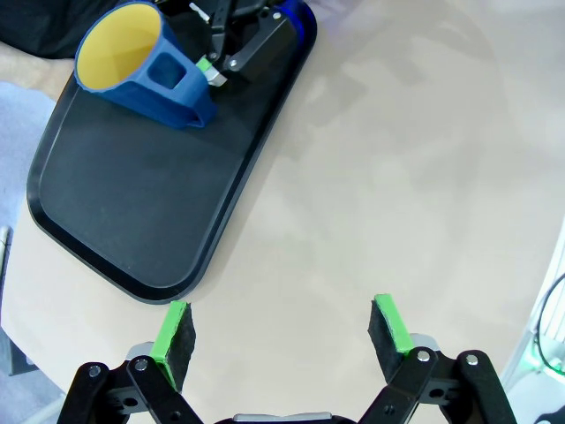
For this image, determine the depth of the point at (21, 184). Approximately 1302 millimeters.
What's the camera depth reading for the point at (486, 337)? Approximately 256 millimeters.
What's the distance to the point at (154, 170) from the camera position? Approximately 294 millimeters.
